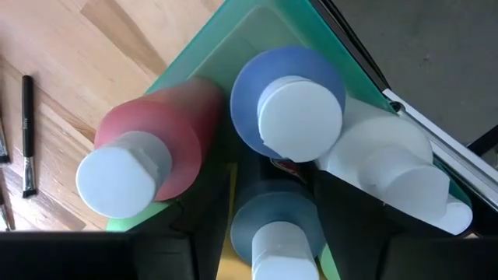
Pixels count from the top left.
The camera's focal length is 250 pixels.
Which of the white bottle seen at (389, 159) or the blue-purple bottle seen at (288, 96) could be slid right, as the camera sees it, without getting any closer to the other?
the white bottle
If a vertical line is drawn on the image halfway between the blue-purple bottle seen at (288, 96) and the pink bottle seen at (167, 135), is the blue-purple bottle seen at (288, 96) to its left or right?
right
Would the centre of the photo get closer to the pink bottle seen at (167, 135) if the pink bottle seen at (167, 135) were nudged slightly rightward?
yes
To put the white bottle seen at (389, 159) dead centre, is aiming the camera a bit more to the right the correct fix?
yes
